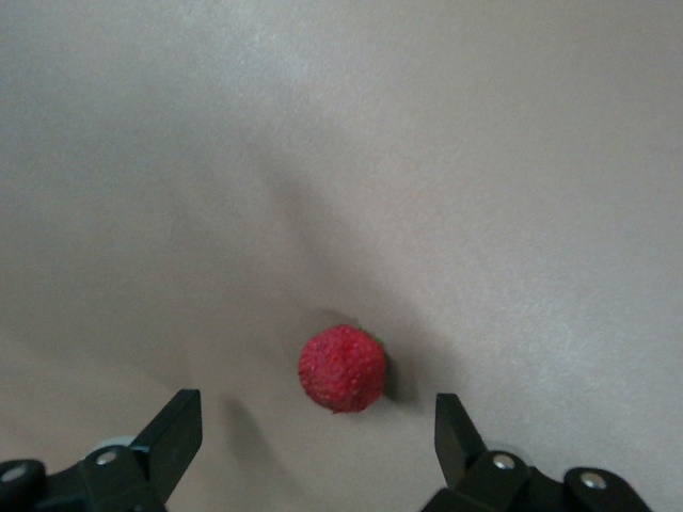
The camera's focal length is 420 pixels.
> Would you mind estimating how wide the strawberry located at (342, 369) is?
3.3 cm.
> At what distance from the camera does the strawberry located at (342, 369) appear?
14.1 cm.
